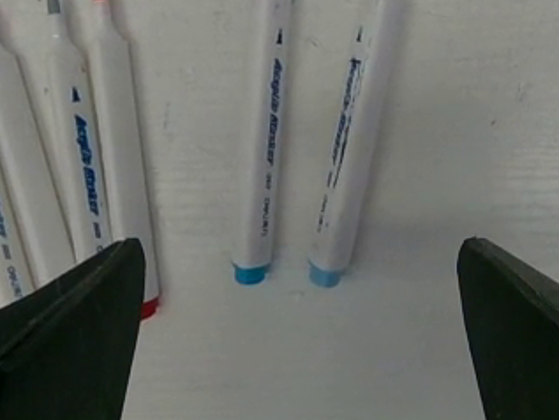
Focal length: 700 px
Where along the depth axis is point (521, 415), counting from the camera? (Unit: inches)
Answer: It's 4 inches away.
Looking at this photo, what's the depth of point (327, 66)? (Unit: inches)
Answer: Maybe 8 inches.
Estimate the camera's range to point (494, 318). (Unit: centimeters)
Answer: Roughly 12 centimeters from the viewpoint.
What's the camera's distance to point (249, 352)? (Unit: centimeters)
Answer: Roughly 24 centimeters from the viewpoint.
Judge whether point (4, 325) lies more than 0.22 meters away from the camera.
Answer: nope
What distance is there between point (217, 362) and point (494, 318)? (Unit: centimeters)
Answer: Approximately 14 centimeters.
